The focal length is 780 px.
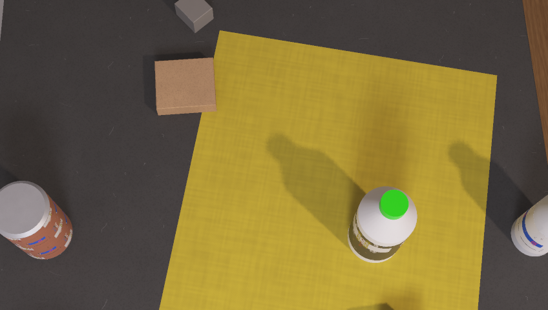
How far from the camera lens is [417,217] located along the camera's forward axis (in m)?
0.99

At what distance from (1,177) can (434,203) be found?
55.4 cm

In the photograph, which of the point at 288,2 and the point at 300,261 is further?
the point at 288,2

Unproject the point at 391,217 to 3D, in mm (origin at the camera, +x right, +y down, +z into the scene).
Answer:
(126, 67, 832)

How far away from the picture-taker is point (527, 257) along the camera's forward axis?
0.97m

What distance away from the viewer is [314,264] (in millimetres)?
966

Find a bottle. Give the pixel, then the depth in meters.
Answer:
(381,224), 0.851 meters

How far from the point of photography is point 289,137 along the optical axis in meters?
1.02

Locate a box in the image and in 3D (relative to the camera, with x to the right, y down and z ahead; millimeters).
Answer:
(185, 86), at (-116, -90, 1017)

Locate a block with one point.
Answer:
(194, 13)

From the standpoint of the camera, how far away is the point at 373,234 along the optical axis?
86.3cm

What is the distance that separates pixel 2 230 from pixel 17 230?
0.64 inches

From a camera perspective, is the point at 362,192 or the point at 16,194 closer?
the point at 16,194

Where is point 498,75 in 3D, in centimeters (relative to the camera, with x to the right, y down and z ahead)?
(30.5, -10.8, 105.7)

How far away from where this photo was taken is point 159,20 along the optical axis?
107.3cm

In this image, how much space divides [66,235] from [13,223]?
0.10 metres

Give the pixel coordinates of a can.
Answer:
(33,220)

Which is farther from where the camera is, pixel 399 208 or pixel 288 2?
pixel 288 2

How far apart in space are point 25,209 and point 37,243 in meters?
0.05

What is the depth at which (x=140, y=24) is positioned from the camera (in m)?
1.07

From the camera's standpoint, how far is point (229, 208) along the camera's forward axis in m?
0.99
